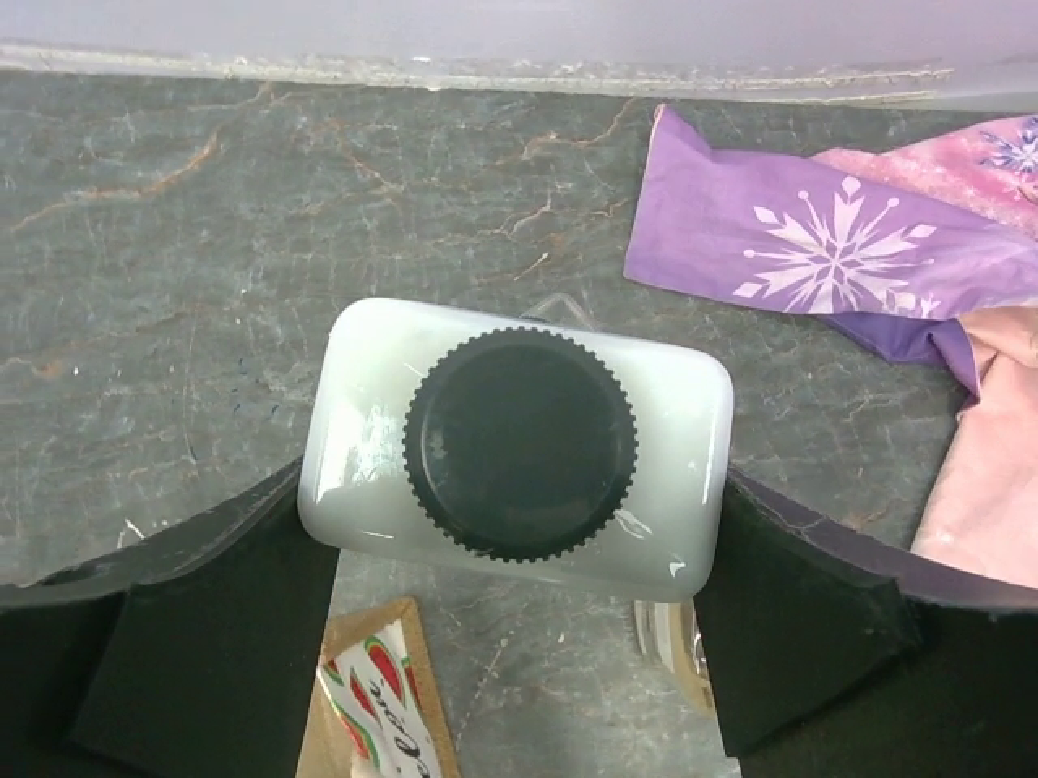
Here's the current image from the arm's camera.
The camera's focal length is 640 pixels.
longest dimension the white boxy dark-capped bottle Answer: 7.4cm.
For my lab report, what is the width of the white boxy dark-capped bottle? Answer: 4.3cm.
How far is the purple-pink floral cloth at (905, 243) located from the white boxy dark-capped bottle at (480, 441)? Answer: 43.2cm.
